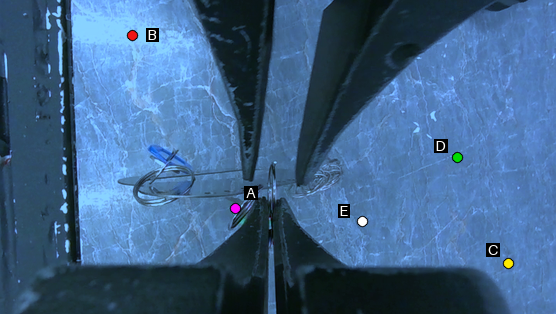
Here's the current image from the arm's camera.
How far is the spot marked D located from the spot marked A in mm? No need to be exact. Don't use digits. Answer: Two hundred fifty-five millimetres
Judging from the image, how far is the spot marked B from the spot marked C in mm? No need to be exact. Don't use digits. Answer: Four hundred ninety-two millimetres
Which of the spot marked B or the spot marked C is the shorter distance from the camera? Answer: The spot marked B
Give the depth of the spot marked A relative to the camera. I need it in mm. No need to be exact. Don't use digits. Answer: Three hundred seventeen millimetres
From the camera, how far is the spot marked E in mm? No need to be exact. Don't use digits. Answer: Three hundred fifty-four millimetres
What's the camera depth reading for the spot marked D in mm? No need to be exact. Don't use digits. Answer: Three hundred seventy-eight millimetres
